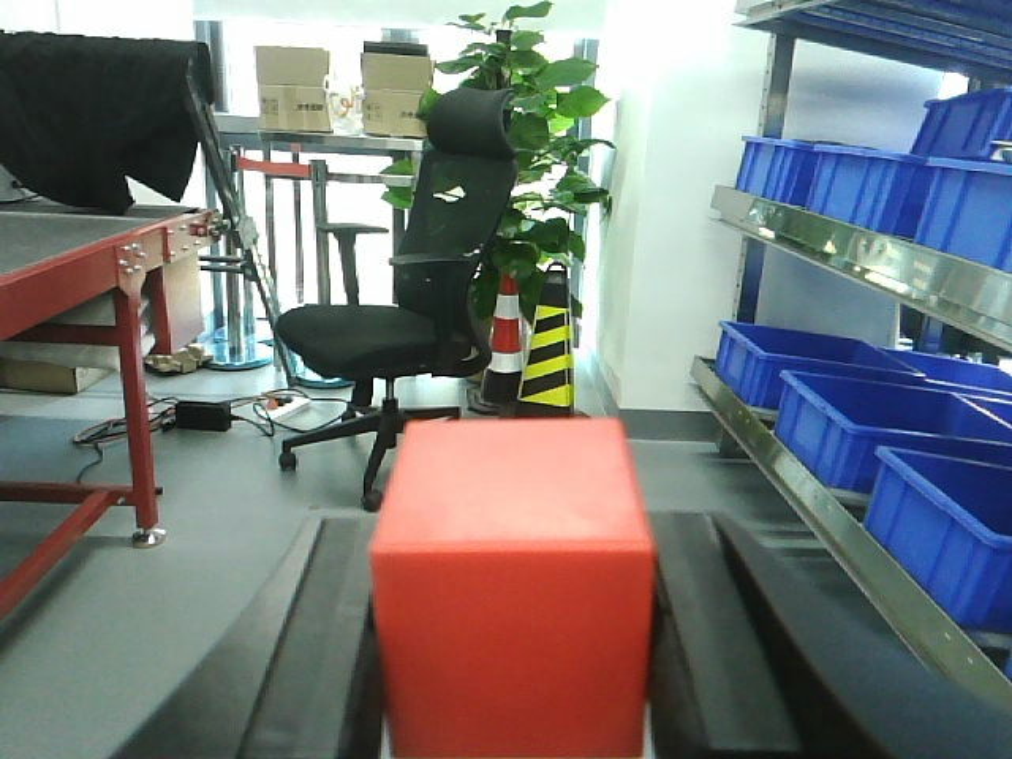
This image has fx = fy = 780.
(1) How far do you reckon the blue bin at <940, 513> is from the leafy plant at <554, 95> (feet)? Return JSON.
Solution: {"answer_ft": 6.8}
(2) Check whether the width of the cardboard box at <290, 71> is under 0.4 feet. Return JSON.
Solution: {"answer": false}
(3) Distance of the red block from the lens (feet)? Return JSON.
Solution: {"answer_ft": 0.3}
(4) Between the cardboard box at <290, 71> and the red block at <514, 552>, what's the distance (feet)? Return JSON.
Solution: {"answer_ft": 10.0}
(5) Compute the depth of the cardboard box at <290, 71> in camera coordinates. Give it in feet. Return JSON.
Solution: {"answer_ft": 9.3}
